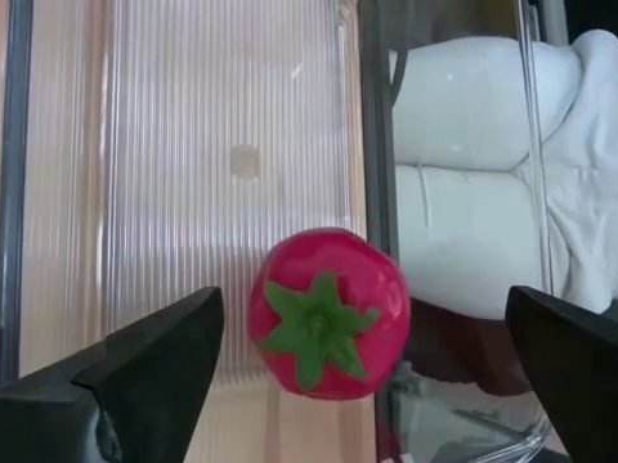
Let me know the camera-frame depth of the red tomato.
140 millimeters.

